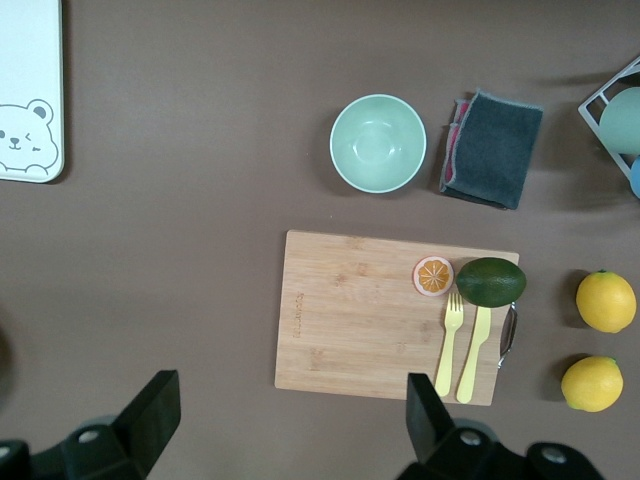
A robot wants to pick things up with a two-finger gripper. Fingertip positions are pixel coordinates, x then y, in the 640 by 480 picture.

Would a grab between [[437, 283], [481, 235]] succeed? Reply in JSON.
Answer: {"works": false, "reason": "misses"}

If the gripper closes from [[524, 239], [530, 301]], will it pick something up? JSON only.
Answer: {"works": false, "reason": "slips"}

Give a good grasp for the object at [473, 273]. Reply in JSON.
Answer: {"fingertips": [[455, 291], [517, 261]]}

